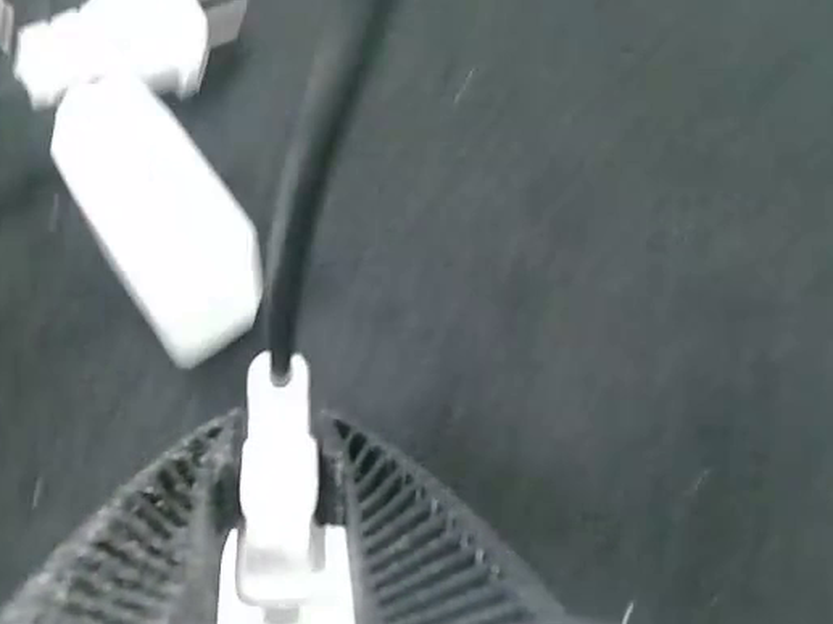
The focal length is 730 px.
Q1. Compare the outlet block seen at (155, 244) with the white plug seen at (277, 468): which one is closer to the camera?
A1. The white plug

